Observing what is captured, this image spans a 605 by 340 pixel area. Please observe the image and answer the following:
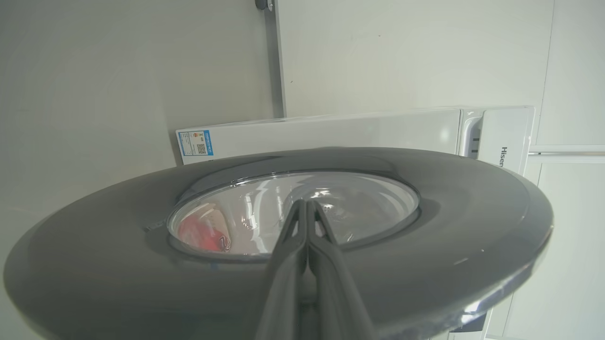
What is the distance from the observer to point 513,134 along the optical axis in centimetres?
30.7

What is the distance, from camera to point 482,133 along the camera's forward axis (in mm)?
321

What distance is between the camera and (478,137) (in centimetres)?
32.6

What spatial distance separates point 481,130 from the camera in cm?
32.0

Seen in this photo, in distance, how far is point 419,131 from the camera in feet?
1.166

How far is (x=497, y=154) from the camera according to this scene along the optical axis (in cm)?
32.3
